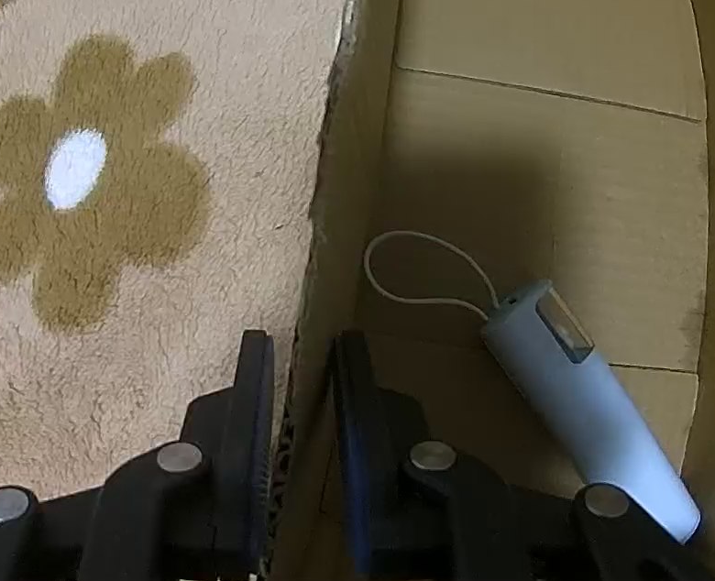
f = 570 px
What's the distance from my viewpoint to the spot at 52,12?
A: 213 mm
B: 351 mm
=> A
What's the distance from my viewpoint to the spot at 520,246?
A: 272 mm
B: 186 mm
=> B
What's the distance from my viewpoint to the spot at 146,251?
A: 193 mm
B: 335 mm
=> A
